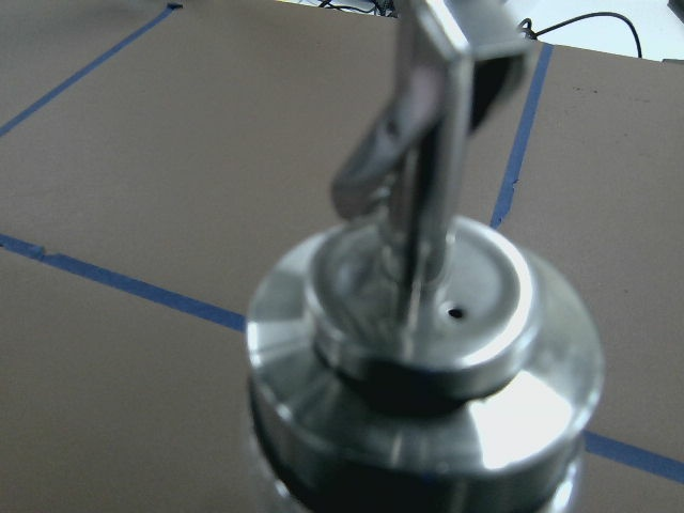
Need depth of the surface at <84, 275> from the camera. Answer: Its depth is about 0.302 m.
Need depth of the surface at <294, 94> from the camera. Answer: Its depth is about 0.435 m.
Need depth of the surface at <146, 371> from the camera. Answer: Its depth is about 0.259 m.
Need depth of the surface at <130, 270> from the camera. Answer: Its depth is about 0.304 m.
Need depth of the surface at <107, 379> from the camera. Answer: Its depth is about 0.256 m.
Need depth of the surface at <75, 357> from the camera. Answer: Its depth is about 0.264 m.
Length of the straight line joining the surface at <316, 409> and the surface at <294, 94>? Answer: Approximately 0.373 m.
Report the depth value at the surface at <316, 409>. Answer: 0.108 m, roughly.
